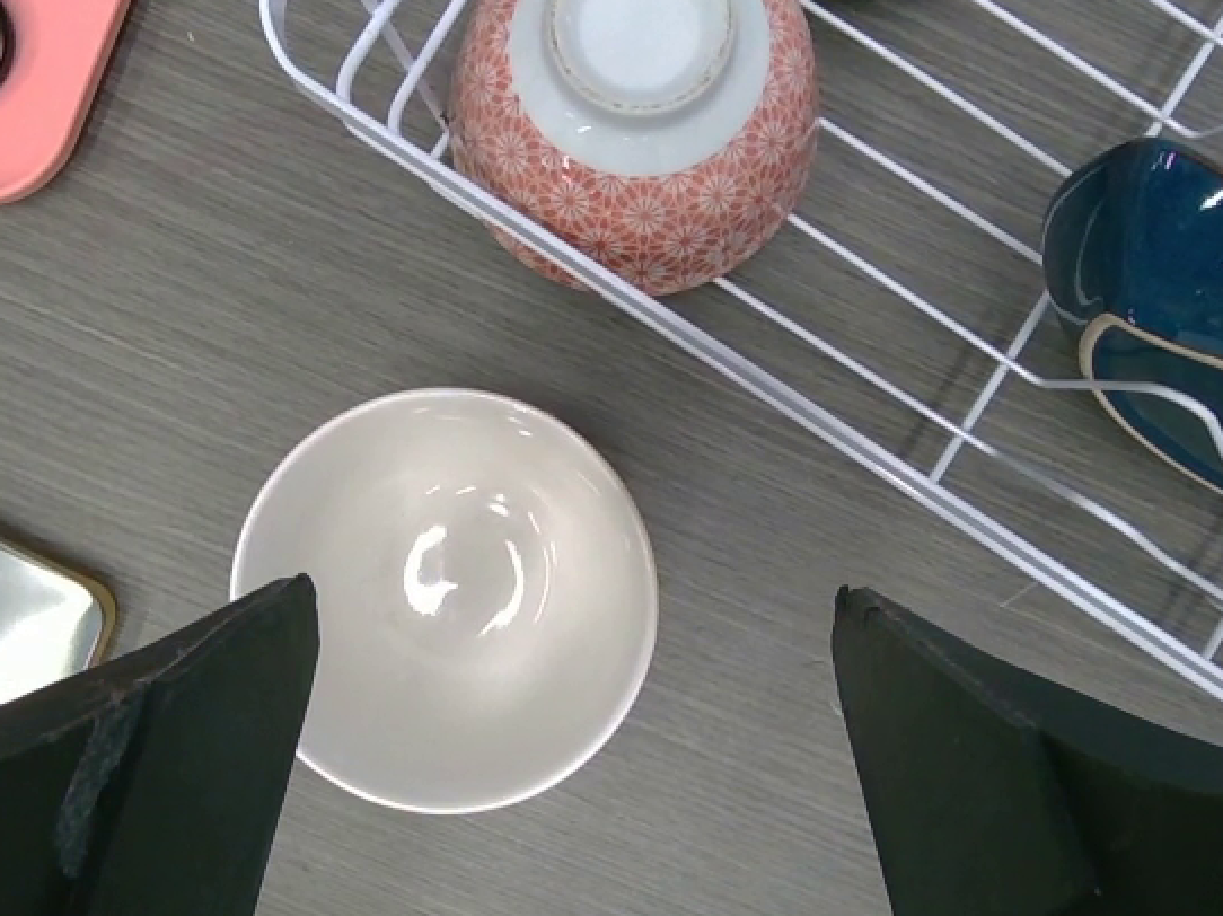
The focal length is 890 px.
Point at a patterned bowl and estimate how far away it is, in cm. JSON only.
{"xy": [635, 122], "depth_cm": 23.0}
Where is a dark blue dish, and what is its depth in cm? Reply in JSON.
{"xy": [1194, 274], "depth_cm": 19.0}
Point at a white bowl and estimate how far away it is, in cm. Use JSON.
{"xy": [445, 596], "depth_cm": 29.5}
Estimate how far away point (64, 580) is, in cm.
29.7
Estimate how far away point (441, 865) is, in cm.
30.7
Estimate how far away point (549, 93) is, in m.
0.232
